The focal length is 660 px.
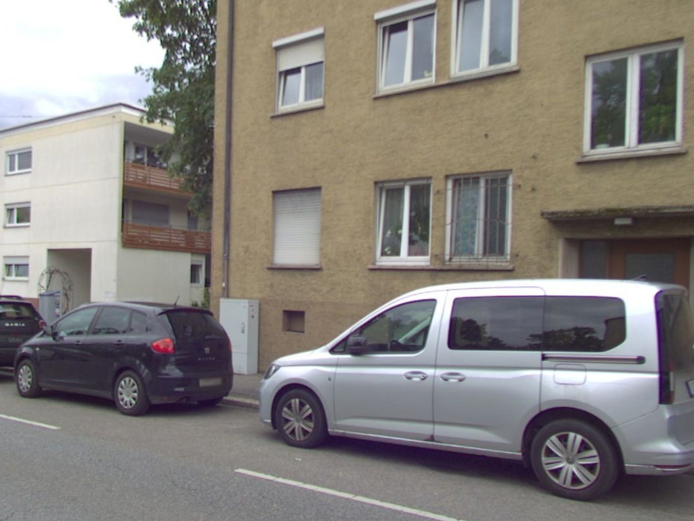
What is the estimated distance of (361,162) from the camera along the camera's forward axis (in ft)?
38.1

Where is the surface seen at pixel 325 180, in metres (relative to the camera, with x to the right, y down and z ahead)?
(-0.42, -1.40, 12.01)

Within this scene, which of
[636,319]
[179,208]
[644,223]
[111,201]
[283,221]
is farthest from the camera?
[179,208]

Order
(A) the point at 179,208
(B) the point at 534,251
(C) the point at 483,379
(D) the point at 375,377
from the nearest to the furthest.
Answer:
(C) the point at 483,379
(D) the point at 375,377
(B) the point at 534,251
(A) the point at 179,208

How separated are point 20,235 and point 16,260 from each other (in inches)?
51.8

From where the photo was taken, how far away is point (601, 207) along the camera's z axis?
31.3 feet

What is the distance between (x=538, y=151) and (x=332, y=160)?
3.57 metres

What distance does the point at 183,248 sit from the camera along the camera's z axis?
32.0m

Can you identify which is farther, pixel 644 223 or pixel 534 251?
pixel 534 251

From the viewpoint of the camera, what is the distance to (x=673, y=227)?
29.7 ft

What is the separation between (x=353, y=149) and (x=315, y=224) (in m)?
1.51

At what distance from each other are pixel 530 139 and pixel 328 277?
13.1ft

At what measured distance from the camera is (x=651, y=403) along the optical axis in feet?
17.3

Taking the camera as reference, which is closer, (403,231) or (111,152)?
(403,231)

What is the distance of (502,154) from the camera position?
1028cm

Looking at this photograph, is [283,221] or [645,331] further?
[283,221]

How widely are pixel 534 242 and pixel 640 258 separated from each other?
1.34 meters

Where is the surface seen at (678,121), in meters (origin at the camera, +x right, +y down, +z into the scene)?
(4.26, -1.75, 9.41)

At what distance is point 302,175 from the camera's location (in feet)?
40.3

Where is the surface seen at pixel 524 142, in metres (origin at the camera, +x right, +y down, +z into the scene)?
(2.53, -1.66, 10.13)

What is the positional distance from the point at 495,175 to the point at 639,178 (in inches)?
76.6

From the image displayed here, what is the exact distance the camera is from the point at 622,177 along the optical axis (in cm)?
940

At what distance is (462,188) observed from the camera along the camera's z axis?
1085cm
